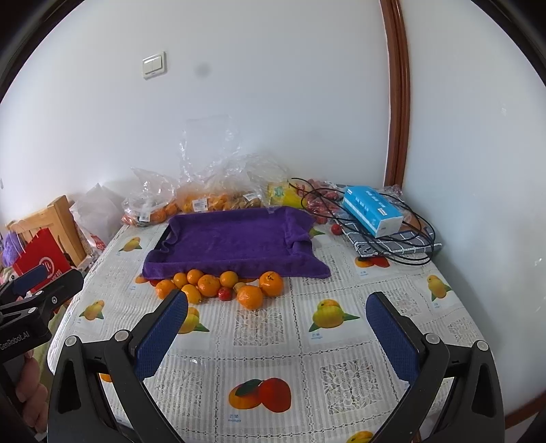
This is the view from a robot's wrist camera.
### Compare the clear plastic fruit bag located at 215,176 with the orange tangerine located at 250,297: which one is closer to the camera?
The orange tangerine.

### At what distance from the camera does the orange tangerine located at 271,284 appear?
34.2 cm.

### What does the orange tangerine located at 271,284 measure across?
4.0 cm.

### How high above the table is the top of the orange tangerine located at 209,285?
3.0 cm.

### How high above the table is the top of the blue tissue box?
7.9 cm.

